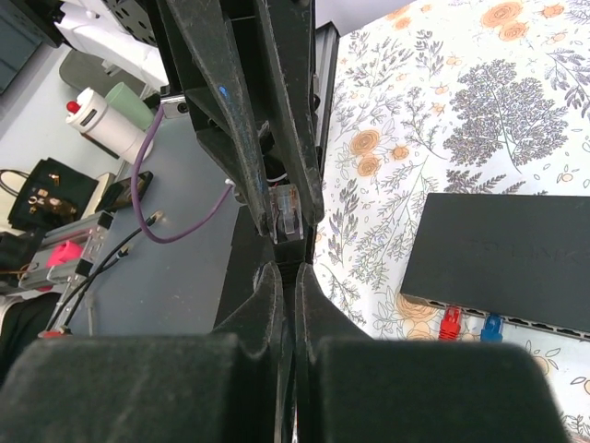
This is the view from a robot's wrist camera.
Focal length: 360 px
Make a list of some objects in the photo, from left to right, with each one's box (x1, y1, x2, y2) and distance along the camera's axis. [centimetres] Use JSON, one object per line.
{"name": "black handbag", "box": [8, 158, 98, 231], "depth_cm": 173.1}
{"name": "pink object", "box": [46, 241, 83, 268], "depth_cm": 77.0}
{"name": "white bottle", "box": [65, 88, 146, 163], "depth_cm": 71.9}
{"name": "green cup", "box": [105, 82, 154, 131], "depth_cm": 85.0}

